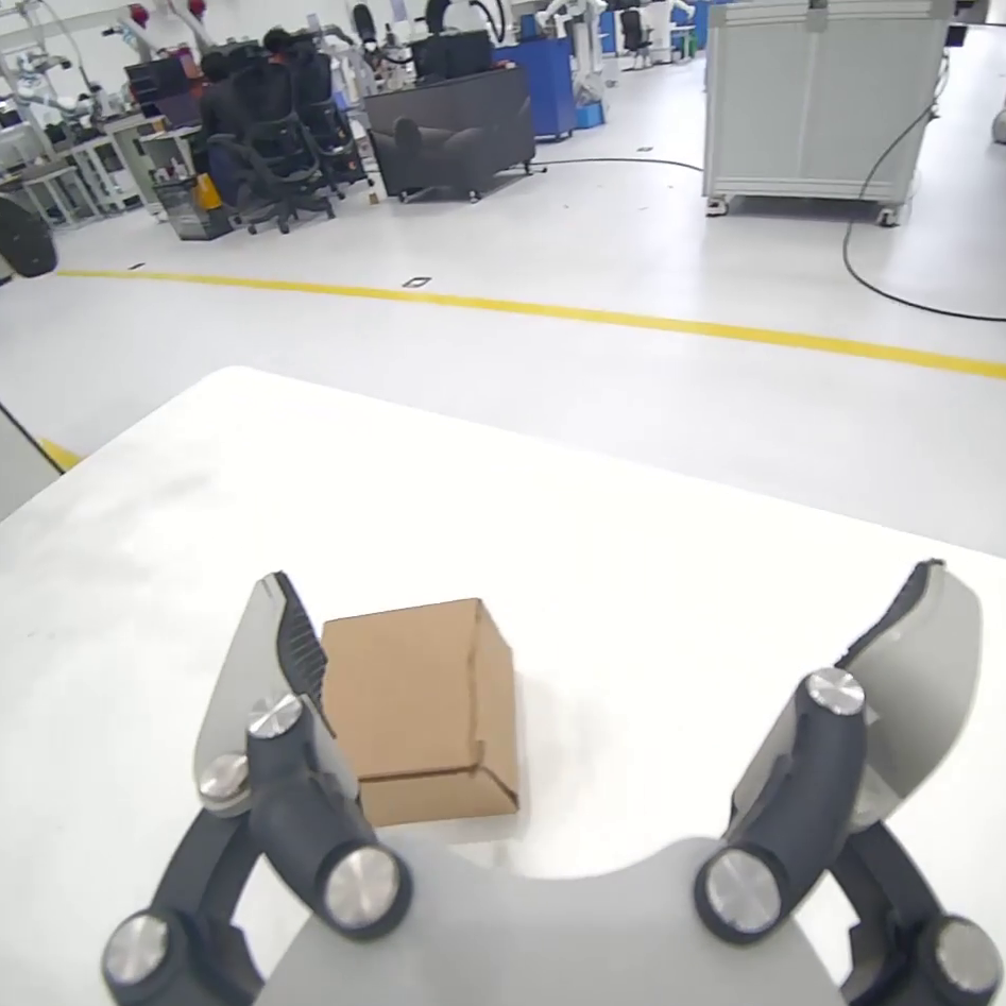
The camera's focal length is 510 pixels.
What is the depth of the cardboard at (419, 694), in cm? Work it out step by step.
Physical span: about 10.0 cm
Edges: (411, 608), (431, 819)
Apparent span = sqrt((431 - 411)^2 + (819 - 608)^2) = 212 px
Depth = focal length * physical span / apparent span = 510 * 10.0 / 212 = 24.1 cm
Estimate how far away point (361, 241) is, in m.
3.053
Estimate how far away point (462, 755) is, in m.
0.203
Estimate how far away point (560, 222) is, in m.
2.899
